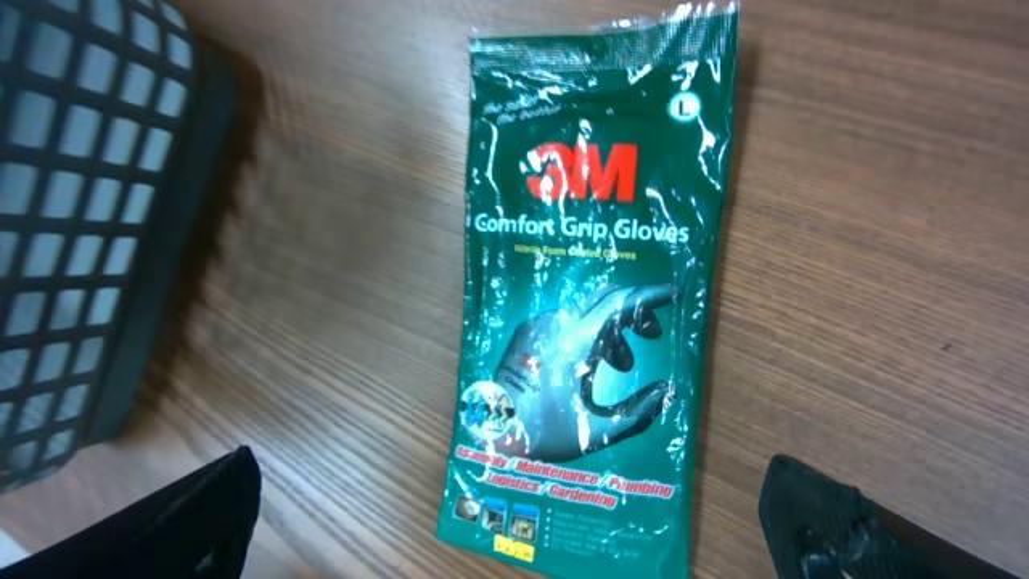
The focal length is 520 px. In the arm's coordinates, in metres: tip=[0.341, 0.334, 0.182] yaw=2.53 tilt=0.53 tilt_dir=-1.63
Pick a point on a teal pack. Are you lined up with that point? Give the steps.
Teal pack: pixel (602, 139)
Going straight down, the gripper lands at: (613, 362)
Offset right in the image ≈ -0.006 m
Offset up in the image ≈ 0.114 m
Image right, in the arm's axes = (cos(yaw), sin(yaw)) = (cos(2.53), sin(2.53)) = (-0.819, 0.574)
Image up, in the arm's axes = (-sin(yaw), cos(yaw)) = (-0.574, -0.819)
Move = offset right · image right + offset up · image up = -0.006 · (-0.819, 0.574) + 0.114 · (-0.574, -0.819) = (-0.061, -0.097) m
Target = tip + move = (0.341, 0.334) + (-0.061, -0.097) = (0.280, 0.237) m
Length of the move = √((-0.061)² + (-0.097)²) = 0.115 m
Lined up (within 0.02 m)? 0.115 ≥ 0.02, so no
